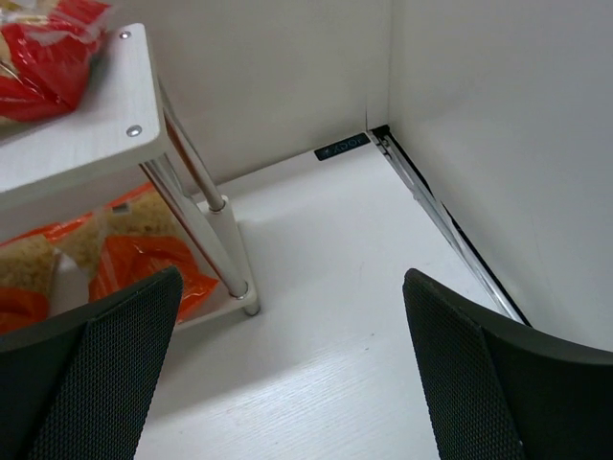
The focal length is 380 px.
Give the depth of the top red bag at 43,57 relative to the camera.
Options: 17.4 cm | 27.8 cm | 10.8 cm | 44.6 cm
27.8 cm
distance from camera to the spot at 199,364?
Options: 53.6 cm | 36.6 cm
53.6 cm
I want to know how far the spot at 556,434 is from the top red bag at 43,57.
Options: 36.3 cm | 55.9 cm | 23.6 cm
36.3 cm
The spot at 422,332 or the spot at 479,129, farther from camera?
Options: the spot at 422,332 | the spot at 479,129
the spot at 479,129
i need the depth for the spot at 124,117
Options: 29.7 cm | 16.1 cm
29.7 cm
